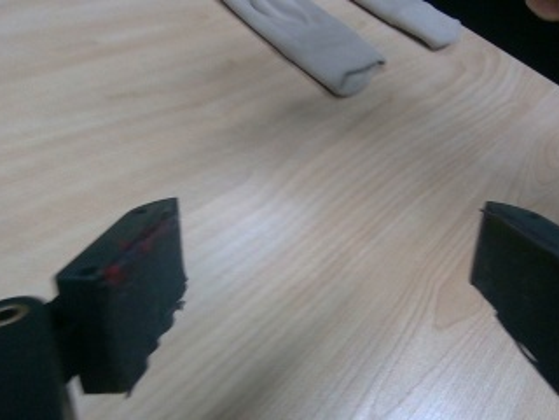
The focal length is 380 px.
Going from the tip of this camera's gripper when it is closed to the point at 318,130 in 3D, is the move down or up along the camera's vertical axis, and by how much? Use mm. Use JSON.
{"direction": "up", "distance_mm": 63}

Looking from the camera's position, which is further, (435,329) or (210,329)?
(435,329)

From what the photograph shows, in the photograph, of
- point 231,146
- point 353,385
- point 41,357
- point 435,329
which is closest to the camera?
point 41,357

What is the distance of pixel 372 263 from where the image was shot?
203 millimetres

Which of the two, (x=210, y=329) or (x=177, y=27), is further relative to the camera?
(x=177, y=27)

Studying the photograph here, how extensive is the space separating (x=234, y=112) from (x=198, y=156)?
0.049 metres

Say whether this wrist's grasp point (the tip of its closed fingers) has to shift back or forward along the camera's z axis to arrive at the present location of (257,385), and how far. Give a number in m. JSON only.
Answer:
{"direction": "forward", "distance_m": 0.040}

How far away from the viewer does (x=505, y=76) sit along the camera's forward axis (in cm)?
38.3

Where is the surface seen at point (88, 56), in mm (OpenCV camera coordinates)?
(-127, -102, 257)

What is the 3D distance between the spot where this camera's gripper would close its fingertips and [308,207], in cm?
10.5

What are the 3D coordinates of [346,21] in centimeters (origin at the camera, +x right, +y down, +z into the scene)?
(6.8, -18.9, 37.7)

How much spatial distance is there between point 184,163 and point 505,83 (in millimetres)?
339

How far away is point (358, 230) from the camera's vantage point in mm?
215

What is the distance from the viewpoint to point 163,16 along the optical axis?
1.008ft

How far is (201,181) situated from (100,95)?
8.9 cm

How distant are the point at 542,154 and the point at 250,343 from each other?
0.966ft

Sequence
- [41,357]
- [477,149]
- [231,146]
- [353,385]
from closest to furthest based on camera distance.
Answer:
1. [41,357]
2. [353,385]
3. [231,146]
4. [477,149]

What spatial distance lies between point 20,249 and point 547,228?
19.2 centimetres

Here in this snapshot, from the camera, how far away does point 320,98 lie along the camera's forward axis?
0.286 m

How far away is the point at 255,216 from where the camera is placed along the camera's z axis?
0.674 feet

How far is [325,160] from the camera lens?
0.805ft

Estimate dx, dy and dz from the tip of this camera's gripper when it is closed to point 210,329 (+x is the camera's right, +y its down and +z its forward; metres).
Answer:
(-0.043, 0.044, 0.050)

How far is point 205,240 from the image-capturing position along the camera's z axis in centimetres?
19.0

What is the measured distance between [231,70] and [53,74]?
4.53 inches

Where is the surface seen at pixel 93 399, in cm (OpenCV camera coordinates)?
(-6.5, 6.6, 13.4)

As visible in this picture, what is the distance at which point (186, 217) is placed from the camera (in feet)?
0.641
